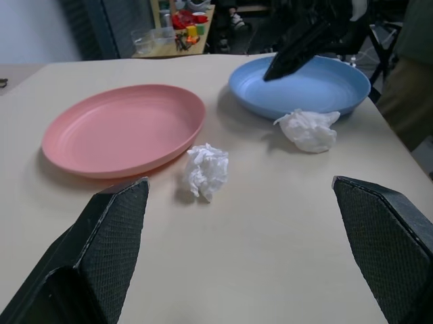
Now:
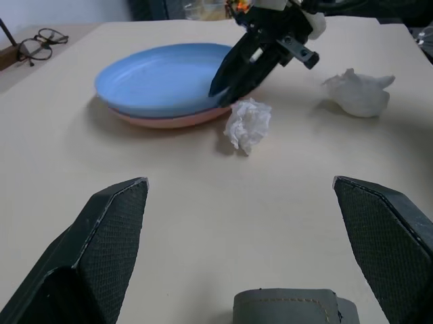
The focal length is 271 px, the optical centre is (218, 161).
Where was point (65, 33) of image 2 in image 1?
[3, 76]
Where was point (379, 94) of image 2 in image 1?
[327, 131]
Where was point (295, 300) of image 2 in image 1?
out of view
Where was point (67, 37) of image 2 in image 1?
[6, 80]
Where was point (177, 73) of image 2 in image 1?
[131, 117]
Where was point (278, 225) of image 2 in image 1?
[247, 279]
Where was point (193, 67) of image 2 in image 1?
[147, 109]
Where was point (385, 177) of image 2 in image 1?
hidden
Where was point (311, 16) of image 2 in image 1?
moved
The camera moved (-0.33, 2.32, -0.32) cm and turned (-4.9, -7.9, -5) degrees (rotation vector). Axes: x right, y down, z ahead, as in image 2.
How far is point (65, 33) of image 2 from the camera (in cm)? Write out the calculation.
In image 1: (3, 76)
Lens distortion: small
With the camera's turn undone = (3, 76) rotated by (4.9, 7.9, 5) degrees = (61, 43)
Disparity in y = 43 - 33 = 10 px
Pixels from centre = 43 - 161 = -118 px
Depth = (focal length × move down - pixels from centre × move ahead) / disparity = (271 × 2.32 - (-118) × (-0.32)) / 10 = (628.72 - 37.76) / 10 = 590.96 / 10 = 59.1 cm
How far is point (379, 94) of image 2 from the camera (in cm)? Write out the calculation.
In image 1: (327, 131)
Lens distortion: small
With the camera's turn undone = (327, 131) rotated by (4.9, 7.9, 5) degrees = (378, 116)
Disparity in y = 116 - 94 = 22 px
Pixels from centre = 116 - 161 = -45 px
Depth = (focal length × move down - pixels from centre × move ahead) / disparity = (271 × 2.32 - (-45) × (-0.32)) / 22 = (628.72 - 14.4) / 22 = 614.32 / 22 = 27.9 cm
